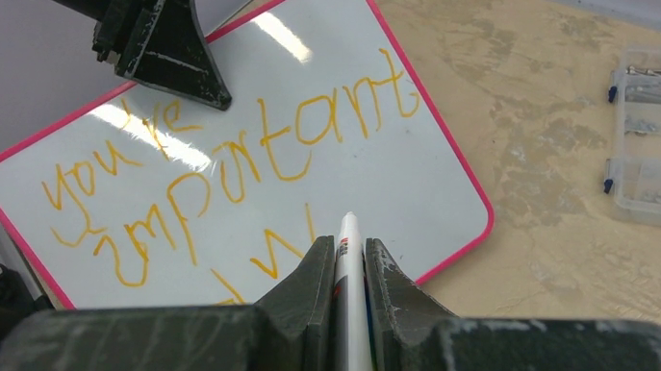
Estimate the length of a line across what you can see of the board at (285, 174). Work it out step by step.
Real size ≈ 35.9 cm
Edge pixels: (63, 302), (427, 94)
Size in pixels = √((427 − 63)² + (302 − 94)²) = 419 px
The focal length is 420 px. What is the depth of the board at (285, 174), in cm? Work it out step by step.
Depth = focal length × real size ÷ size in pixels = 420 × 35.9 ÷ 419 = 36.0 cm
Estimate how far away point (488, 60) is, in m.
0.54
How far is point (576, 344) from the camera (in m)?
0.03
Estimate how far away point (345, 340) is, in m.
0.09
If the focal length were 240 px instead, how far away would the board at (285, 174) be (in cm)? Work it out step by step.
Depth = focal length × real size ÷ size in pixels = 240 × 35.9 ÷ 419 = 20.6 cm
